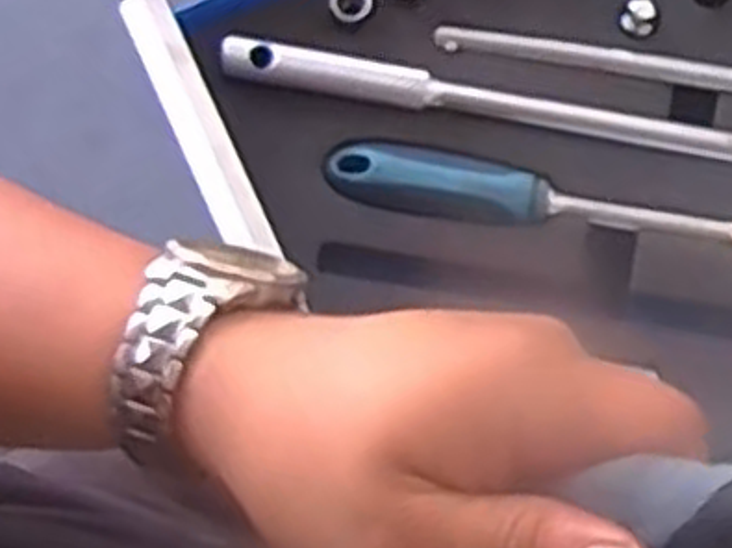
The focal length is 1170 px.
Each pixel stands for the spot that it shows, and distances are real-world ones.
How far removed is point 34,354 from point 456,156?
0.918 ft

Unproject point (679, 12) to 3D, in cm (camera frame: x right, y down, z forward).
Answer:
(14.9, -12.5, 55.3)

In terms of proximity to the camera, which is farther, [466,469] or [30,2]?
[30,2]

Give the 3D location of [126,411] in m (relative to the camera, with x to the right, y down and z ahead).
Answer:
(-0.061, 0.035, 0.305)

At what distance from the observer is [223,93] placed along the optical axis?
556 millimetres

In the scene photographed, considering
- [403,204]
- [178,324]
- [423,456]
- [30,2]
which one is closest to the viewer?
[423,456]

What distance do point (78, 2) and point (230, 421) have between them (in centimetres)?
149.5

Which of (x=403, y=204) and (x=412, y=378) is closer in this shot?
(x=412, y=378)

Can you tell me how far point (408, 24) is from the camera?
0.56 m

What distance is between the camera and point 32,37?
5.635ft

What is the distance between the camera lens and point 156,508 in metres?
0.52

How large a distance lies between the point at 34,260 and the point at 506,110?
283 millimetres

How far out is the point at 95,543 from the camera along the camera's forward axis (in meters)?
0.52

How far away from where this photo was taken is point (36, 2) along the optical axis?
1.68 m

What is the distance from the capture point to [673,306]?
529 mm

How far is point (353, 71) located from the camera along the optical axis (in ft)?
1.81

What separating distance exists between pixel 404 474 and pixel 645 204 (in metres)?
0.31

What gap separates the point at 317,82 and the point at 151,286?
26.3 cm

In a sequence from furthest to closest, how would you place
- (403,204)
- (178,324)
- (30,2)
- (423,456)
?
(30,2) → (403,204) → (178,324) → (423,456)

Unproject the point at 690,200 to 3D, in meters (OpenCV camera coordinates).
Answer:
(0.149, -0.034, 0.532)

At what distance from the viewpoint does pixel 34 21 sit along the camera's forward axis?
5.570 ft

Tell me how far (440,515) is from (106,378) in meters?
0.10
